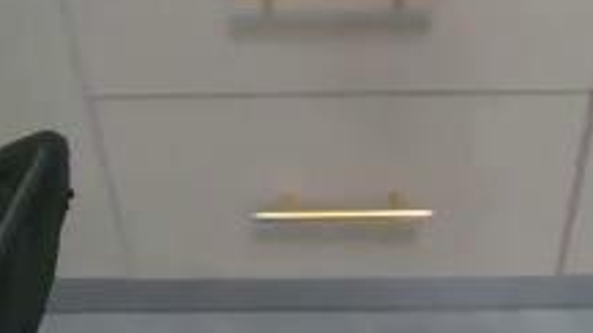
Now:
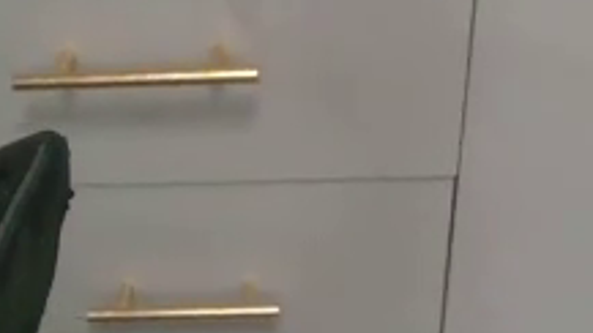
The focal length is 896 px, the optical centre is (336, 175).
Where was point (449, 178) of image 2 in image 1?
[589, 92]
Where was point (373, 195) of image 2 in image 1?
[521, 105]
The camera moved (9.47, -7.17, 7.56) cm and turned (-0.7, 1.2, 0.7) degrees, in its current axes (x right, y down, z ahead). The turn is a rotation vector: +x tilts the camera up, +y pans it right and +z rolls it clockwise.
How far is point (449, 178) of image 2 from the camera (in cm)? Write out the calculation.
Match in image 1: (589, 92)
Lens distortion: small
Corrected for the turn = (589, 92) rotated by (0.7, -1.2, -0.7) degrees = (568, 78)
Parallax in x = 568 - 449 = 119 px
Pixels from centre = 568 - 336 = 232 px
Depth = (focal length × move right - pixels from centre × move ahead) / parallax = (896 × 9.47 - 232 × 7.56) / 119 = (8485.12 - 1753.92) / 119 = 6731.2 / 119 = 56.6 cm
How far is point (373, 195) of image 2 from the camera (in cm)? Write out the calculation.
Match in image 1: (521, 105)
Lens distortion: small
Corrected for the turn = (521, 105) rotated by (0.7, -1.2, -0.7) degrees = (501, 92)
Parallax in x = 501 - 373 = 128 px
Pixels from centre = 501 - 336 = 165 px
Depth = (focal length × move right - pixels from centre × move ahead) / parallax = (896 × 9.47 - 165 × 7.56) / 128 = (8485.12 - 1247.4) / 128 = 7237.72 / 128 = 56.5 cm
